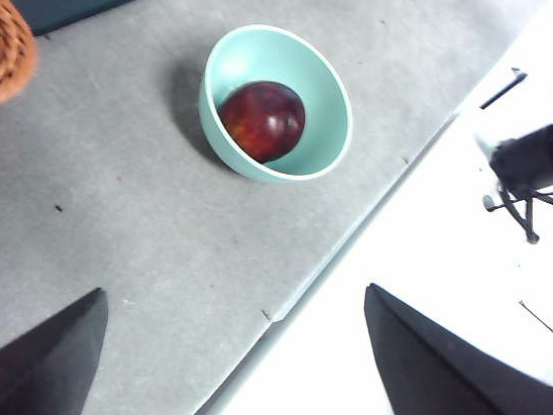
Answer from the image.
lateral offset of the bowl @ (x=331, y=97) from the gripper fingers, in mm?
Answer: 73 mm to the right or so.
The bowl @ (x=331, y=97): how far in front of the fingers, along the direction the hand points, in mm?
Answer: The bowl @ (x=331, y=97) is 261 mm ahead.
